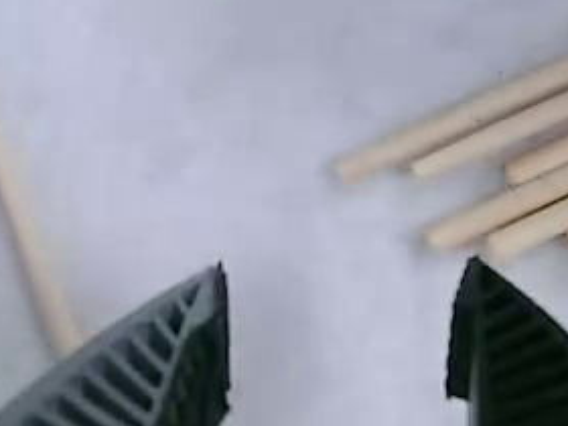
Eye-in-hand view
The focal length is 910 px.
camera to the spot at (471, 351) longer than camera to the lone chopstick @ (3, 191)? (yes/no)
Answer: No
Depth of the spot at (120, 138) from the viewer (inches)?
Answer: 8.4 inches
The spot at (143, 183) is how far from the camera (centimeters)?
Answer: 20.8 centimeters
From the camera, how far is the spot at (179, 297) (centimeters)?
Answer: 12.2 centimeters
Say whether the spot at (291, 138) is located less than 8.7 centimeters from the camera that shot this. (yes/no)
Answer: No
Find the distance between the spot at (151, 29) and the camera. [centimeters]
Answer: 22.1 centimeters
